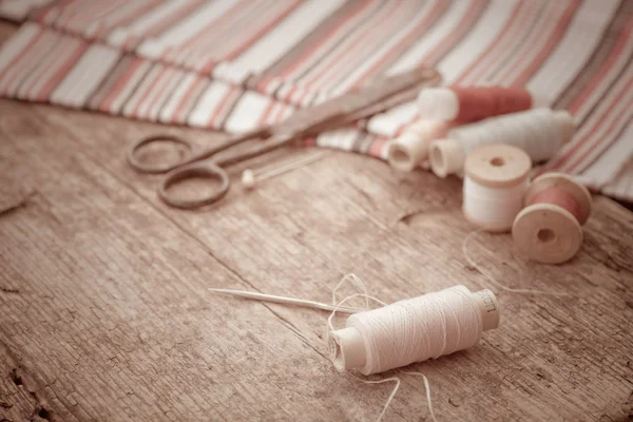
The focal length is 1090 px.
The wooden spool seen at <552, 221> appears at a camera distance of 46.6 centimeters.
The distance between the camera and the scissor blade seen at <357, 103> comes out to 55.6 centimeters.
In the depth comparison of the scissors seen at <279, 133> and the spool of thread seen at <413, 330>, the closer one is the spool of thread.
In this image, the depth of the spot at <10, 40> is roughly 65.9 centimeters.
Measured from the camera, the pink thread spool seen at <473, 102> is 52.8 centimeters away.
